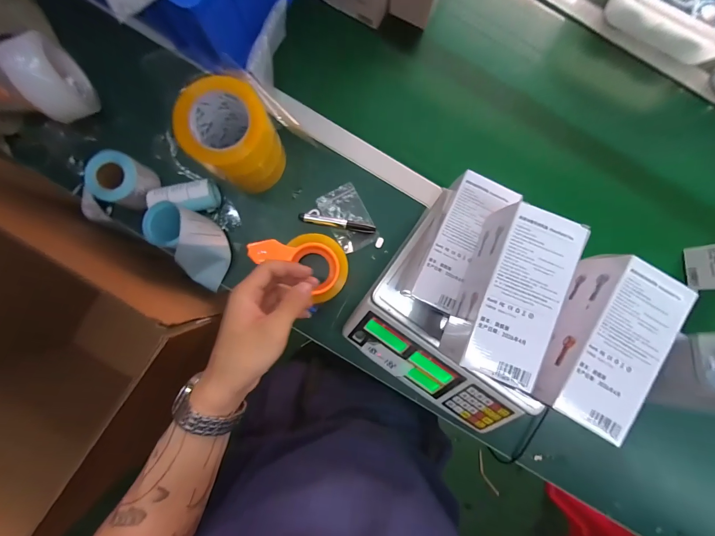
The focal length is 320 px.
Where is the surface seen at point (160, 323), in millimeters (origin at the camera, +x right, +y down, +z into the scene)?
(-229, 65, 367)

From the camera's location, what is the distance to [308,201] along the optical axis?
55.4 cm

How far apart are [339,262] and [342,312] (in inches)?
3.66

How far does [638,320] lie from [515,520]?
1.285 meters

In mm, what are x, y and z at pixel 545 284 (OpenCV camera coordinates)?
(175, 16, 294)

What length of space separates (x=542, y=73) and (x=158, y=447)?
78.3cm

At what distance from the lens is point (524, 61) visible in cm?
58.0

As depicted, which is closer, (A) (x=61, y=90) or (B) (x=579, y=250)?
(B) (x=579, y=250)

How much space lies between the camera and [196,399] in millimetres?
265

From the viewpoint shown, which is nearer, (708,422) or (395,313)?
(395,313)

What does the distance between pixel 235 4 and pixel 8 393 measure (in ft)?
3.016

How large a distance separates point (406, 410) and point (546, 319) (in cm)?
28.5

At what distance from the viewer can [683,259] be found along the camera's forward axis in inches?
22.14

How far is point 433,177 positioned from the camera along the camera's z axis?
0.682 m

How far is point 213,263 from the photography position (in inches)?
19.79

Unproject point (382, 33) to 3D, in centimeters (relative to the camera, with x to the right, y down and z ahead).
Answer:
(4.5, -41.8, 56.5)

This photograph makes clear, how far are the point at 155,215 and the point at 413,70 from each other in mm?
514

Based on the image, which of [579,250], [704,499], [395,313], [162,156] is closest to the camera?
[579,250]

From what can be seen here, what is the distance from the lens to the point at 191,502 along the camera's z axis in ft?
0.914

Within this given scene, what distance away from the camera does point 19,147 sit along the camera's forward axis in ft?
1.691

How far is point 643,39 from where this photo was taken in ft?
1.836

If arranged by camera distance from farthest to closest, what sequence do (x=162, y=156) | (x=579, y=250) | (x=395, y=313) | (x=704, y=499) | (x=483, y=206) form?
1. (x=704, y=499)
2. (x=162, y=156)
3. (x=395, y=313)
4. (x=483, y=206)
5. (x=579, y=250)

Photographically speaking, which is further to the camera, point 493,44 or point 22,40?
point 493,44
